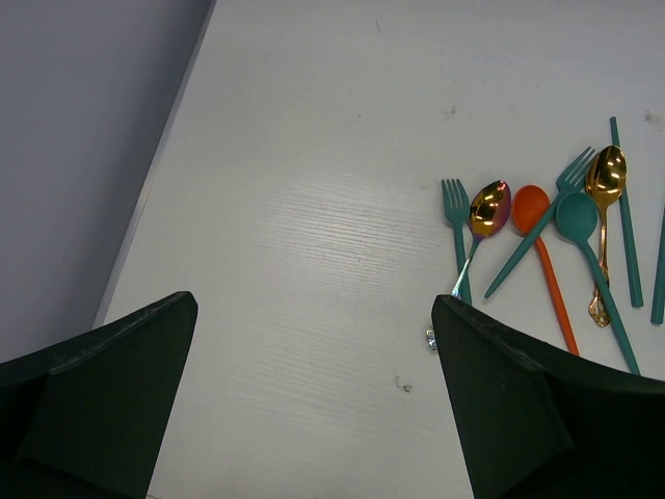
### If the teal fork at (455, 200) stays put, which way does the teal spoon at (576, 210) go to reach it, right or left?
left

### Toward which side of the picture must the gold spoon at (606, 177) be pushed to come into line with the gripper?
left

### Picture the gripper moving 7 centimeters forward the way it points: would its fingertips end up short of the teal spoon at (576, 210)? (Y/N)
Y

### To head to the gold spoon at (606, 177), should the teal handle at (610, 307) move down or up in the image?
up

